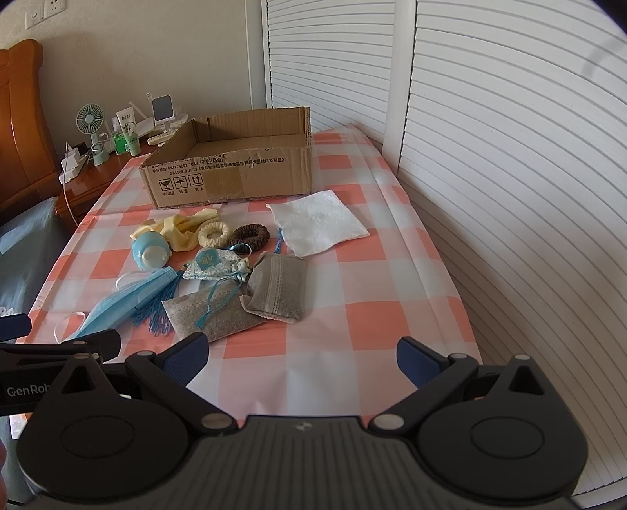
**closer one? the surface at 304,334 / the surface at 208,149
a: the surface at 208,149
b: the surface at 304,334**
b

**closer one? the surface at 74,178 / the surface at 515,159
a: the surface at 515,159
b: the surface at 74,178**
a

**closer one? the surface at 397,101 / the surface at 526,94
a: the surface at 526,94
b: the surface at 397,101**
a

